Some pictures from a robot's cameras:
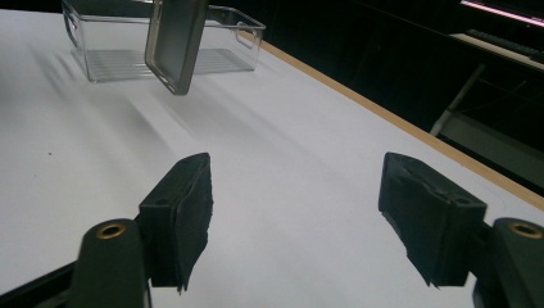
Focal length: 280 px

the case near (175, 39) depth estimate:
25.4cm
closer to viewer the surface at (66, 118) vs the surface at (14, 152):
The surface at (14, 152)
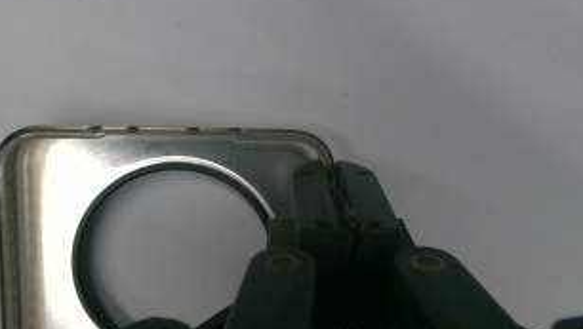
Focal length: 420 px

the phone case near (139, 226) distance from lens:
11.4cm
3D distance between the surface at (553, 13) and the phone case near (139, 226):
12.8cm
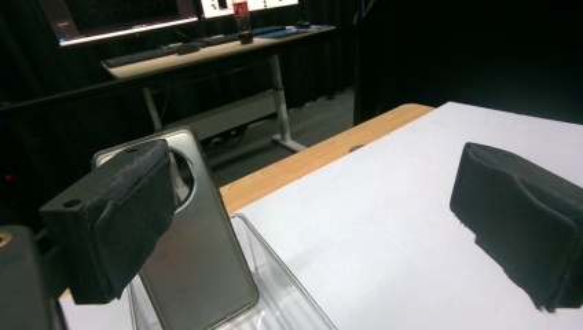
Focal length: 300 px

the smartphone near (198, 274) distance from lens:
24.7cm
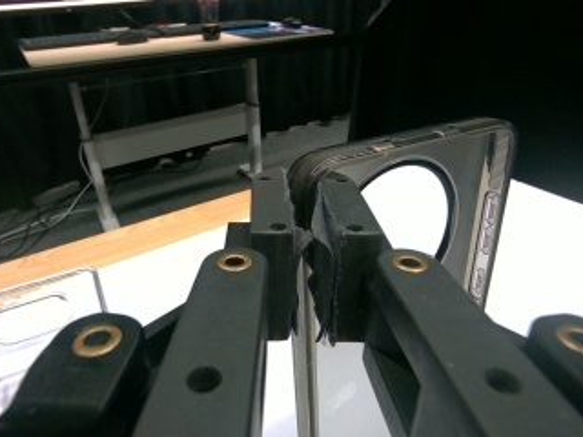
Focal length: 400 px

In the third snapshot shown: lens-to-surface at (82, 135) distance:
166.5cm
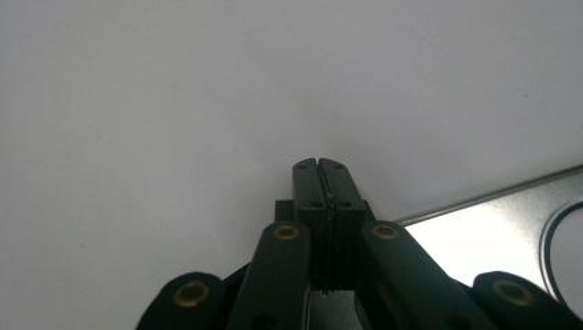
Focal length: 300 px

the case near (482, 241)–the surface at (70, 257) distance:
14.8cm
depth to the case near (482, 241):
11.0cm
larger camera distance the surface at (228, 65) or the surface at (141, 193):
The surface at (228, 65)
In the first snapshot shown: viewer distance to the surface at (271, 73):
48.4cm
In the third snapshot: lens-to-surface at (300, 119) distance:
234.4cm
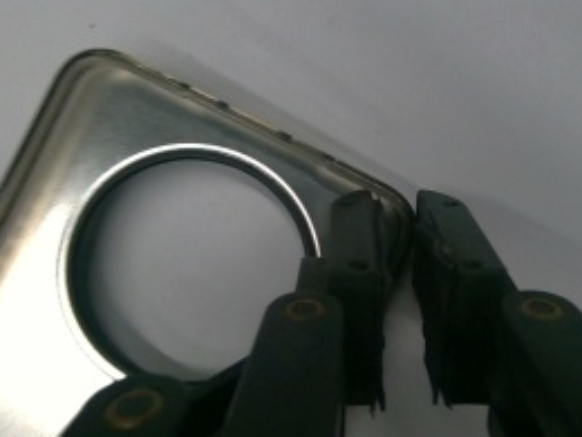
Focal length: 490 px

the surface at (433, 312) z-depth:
7.7cm
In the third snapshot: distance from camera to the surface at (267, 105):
187.8cm
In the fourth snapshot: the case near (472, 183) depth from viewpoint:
14.2cm
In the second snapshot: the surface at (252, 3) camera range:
11.2cm
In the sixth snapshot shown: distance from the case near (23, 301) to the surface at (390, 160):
8.1cm
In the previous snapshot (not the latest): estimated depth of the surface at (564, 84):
13.5cm
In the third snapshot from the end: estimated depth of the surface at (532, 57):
100.3cm
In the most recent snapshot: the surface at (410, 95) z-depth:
11.1cm
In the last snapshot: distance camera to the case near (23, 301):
10.2cm
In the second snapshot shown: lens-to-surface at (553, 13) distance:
11.3cm
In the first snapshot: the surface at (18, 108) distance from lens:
26.0cm
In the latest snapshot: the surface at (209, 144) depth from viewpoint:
11.4cm
